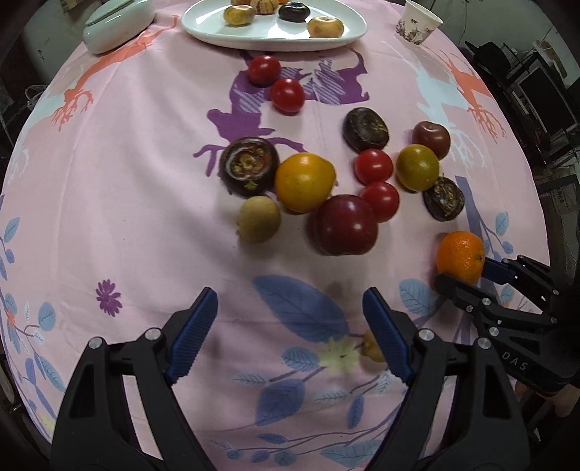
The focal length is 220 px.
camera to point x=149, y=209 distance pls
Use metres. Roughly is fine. 0.14m
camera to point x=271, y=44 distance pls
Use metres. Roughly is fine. 0.16m
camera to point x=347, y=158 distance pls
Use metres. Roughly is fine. 0.17m
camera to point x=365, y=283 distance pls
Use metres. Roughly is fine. 0.15m
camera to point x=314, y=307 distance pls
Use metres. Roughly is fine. 0.14m
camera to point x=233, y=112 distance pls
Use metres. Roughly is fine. 0.17m
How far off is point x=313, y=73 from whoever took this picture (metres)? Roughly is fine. 0.19m
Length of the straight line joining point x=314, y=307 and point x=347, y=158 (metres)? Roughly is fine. 0.12m
